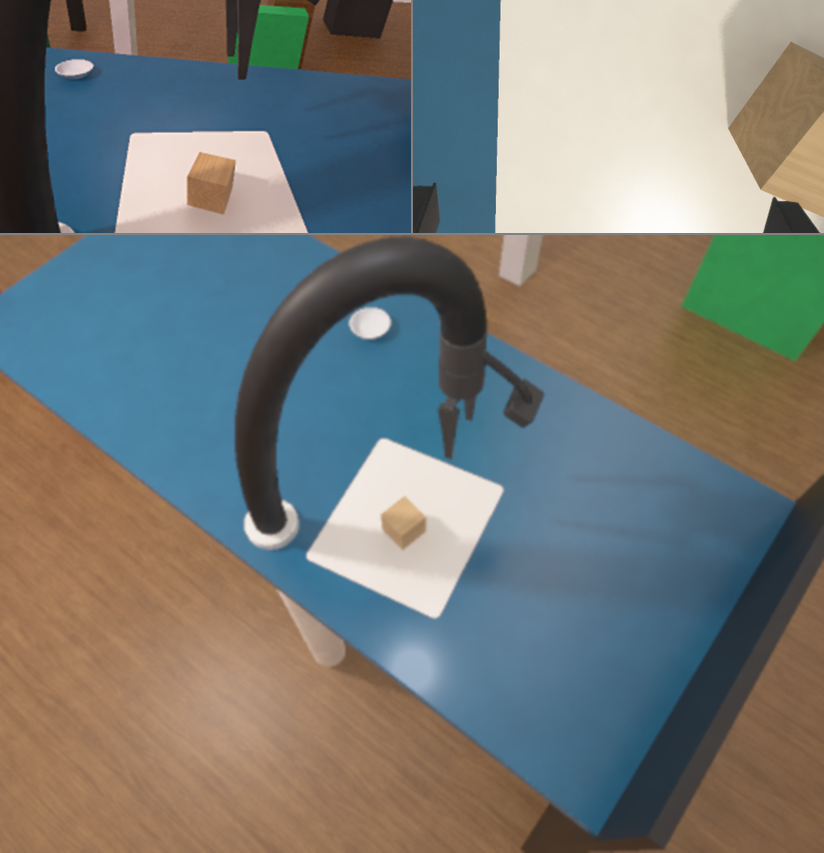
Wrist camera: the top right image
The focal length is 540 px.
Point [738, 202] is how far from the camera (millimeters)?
322 millimeters
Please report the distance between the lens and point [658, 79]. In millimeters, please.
280 millimeters
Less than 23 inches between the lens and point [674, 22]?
yes
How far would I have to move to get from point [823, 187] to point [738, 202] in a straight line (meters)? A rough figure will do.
0.08 meters
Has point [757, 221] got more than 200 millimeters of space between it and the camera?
yes
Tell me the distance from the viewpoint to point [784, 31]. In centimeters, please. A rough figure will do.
27 centimeters
